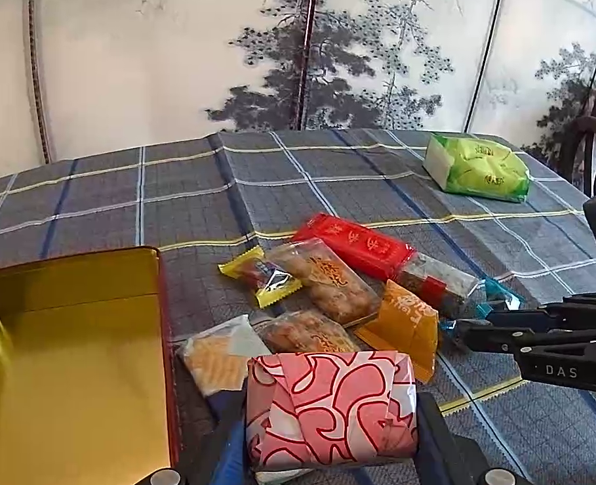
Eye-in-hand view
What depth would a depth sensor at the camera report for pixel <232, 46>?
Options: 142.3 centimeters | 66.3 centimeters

66.3 centimeters

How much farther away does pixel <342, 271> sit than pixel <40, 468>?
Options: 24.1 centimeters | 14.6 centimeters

14.6 centimeters

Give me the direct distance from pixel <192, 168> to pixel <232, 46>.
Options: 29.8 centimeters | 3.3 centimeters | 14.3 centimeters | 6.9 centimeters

29.8 centimeters

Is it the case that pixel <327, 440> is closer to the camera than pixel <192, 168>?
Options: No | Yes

Yes

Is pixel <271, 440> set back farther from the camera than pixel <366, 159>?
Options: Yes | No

No

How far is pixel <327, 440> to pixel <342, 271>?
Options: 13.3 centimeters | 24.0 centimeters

24.0 centimeters

